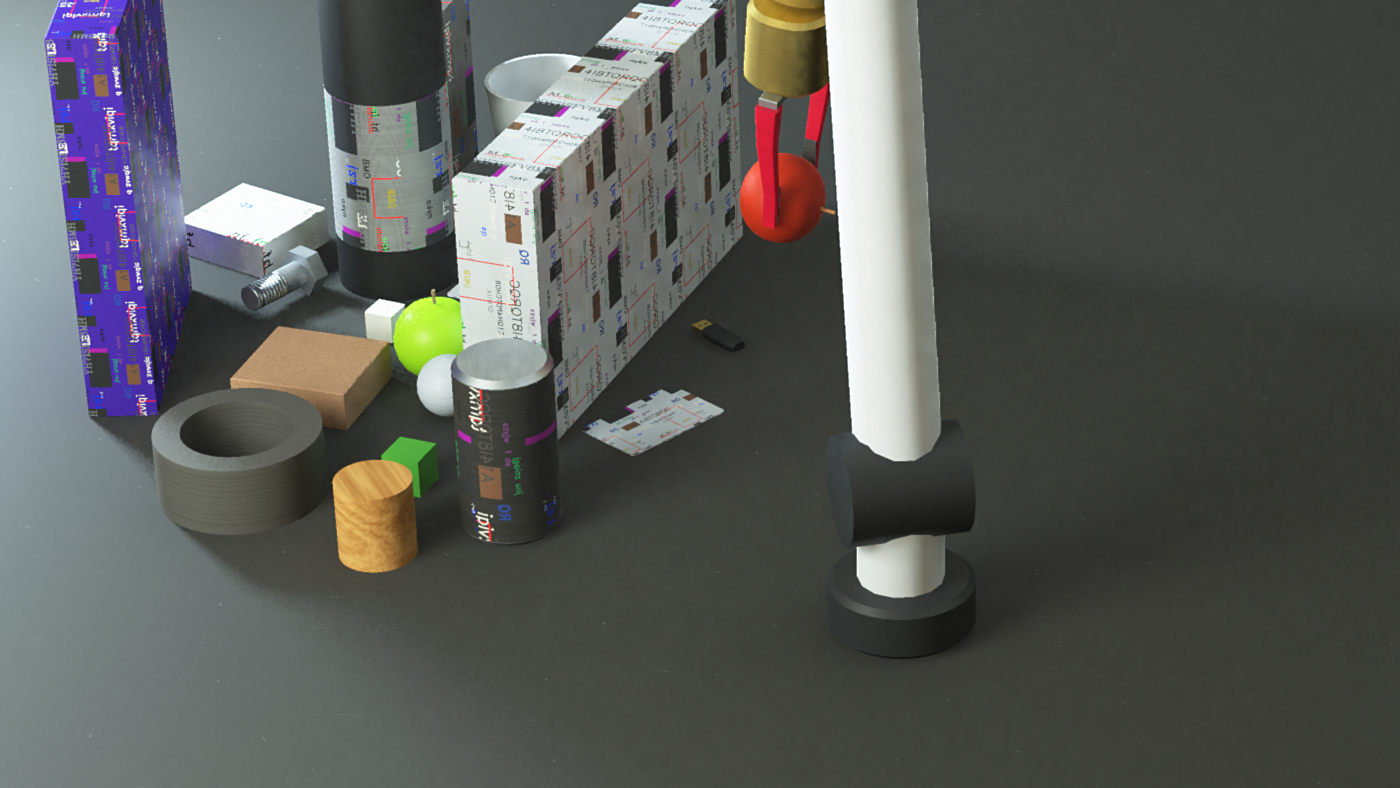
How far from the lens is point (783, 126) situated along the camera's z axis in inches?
126.52

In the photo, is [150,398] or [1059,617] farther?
[150,398]

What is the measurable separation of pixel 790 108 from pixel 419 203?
1.359 ft

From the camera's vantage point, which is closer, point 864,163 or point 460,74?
point 864,163

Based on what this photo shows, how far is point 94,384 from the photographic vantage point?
9.265ft

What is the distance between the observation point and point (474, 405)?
8.588 ft

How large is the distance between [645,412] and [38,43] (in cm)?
83.3

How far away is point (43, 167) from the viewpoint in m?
3.19

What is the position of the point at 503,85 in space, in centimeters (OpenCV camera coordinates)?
(-14.7, -23.0, 306.6)

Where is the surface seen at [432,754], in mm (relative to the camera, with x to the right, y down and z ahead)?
(-160, 216, 2457)

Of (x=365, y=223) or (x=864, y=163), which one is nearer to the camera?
(x=864, y=163)

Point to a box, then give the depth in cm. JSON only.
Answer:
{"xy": [120, 196], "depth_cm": 275.4}

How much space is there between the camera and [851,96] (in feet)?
7.95

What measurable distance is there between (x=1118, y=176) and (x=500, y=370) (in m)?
0.68

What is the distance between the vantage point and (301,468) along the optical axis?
2.69 m

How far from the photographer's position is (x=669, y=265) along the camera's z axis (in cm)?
292.2

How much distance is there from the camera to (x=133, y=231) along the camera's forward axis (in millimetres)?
2767

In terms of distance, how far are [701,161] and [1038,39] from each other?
0.50 meters
